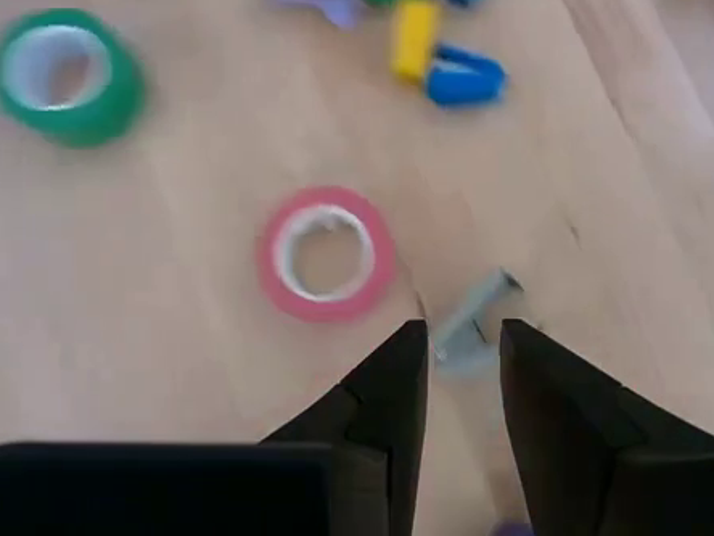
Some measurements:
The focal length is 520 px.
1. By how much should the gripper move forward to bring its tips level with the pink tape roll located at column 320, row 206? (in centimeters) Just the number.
13.4
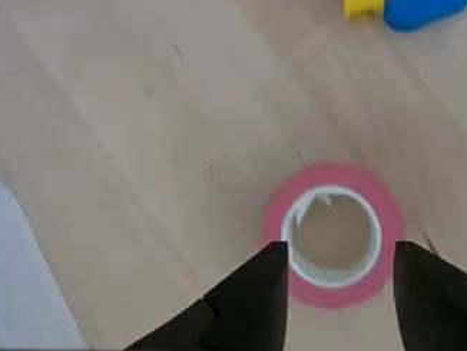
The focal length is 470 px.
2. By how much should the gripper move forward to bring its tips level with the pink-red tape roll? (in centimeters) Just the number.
9.0
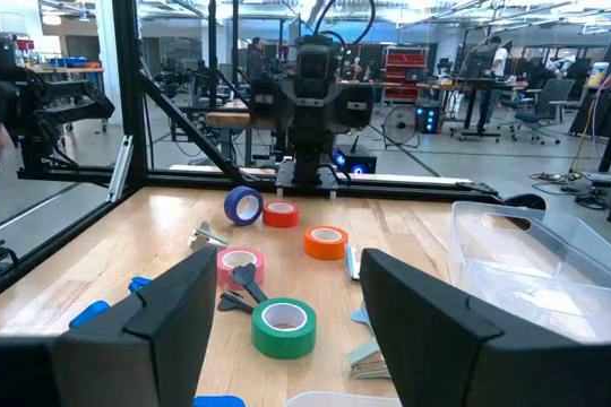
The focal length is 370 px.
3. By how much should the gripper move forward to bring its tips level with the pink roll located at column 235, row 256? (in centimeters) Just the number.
31.3
